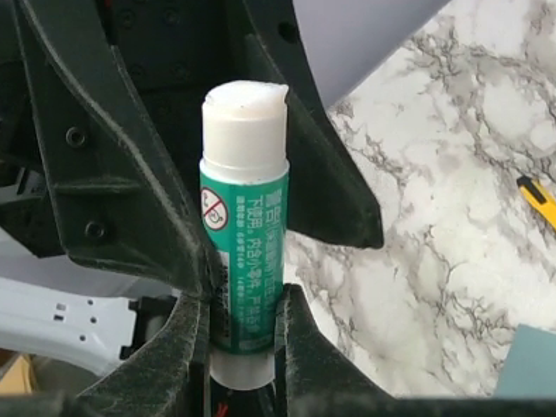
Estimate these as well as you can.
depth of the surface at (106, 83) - 14.8 centimeters
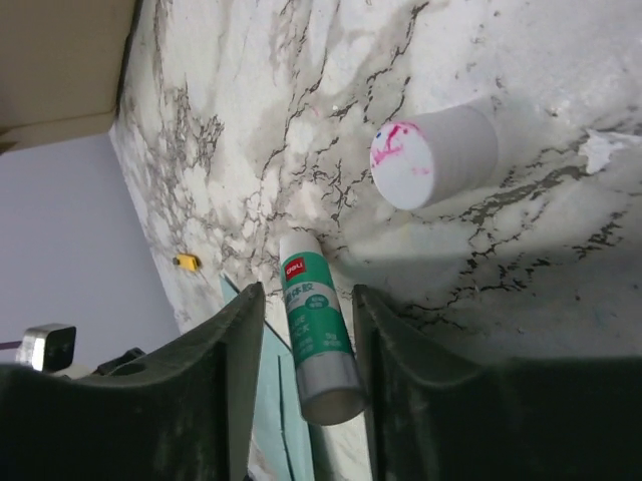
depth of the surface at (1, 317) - 64.0 centimeters
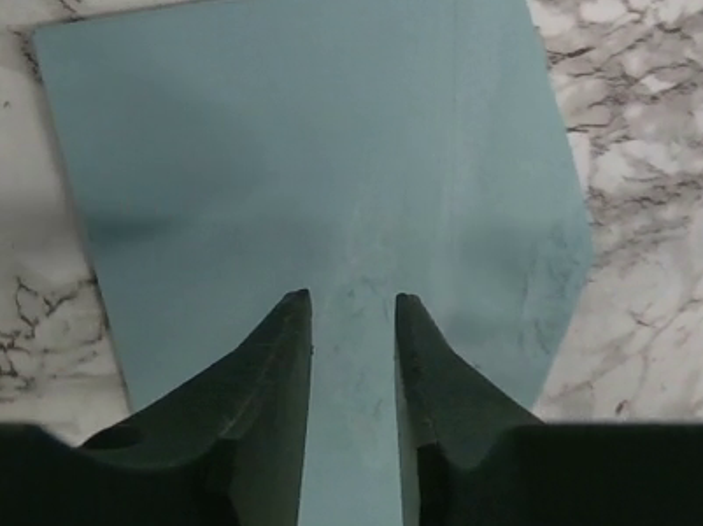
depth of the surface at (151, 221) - 16.8 centimeters
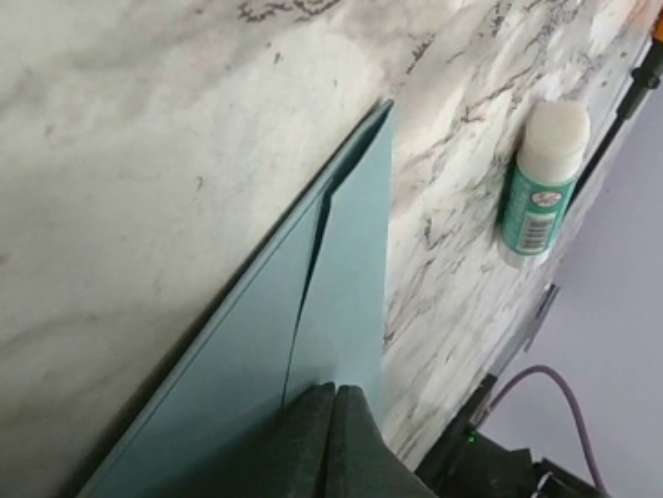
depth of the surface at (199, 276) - 8.4 centimeters
